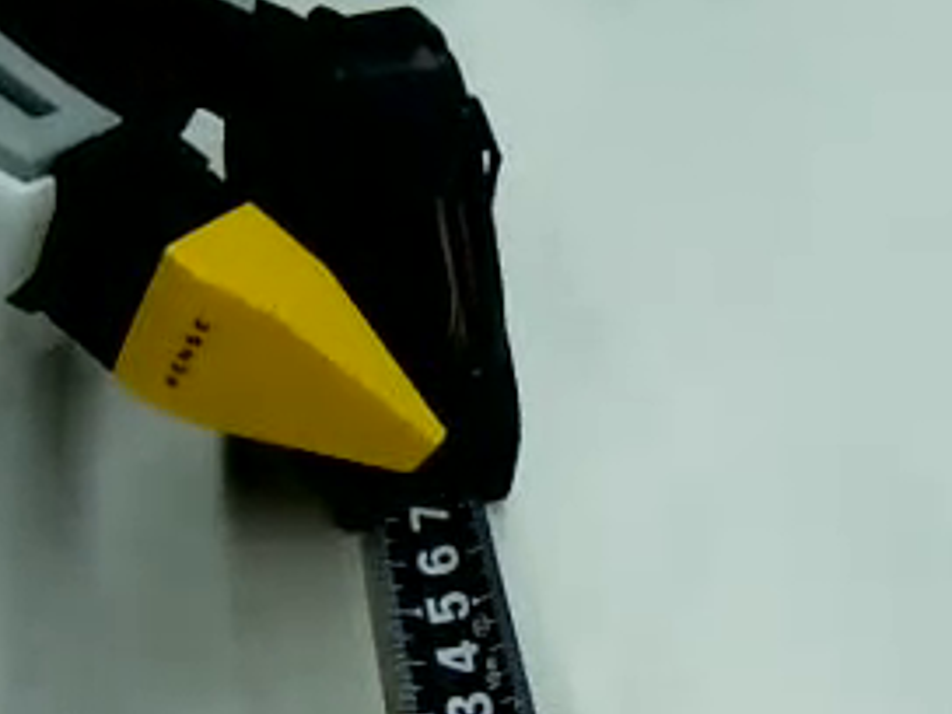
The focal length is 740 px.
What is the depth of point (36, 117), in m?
0.090
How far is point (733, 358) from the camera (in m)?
0.178
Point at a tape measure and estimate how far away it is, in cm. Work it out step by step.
Location: (453, 677)
Opposite edges: (390, 713), (522, 678)
Size in pixels = sqrt((522 - 390)^2 + (713 - 678)^2) = 137 px
Real size: about 2.4 cm
Depth = focal length * real size / size in pixels = 740 * 2.4 / 137 = 13.0 cm
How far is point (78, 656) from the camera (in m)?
0.141
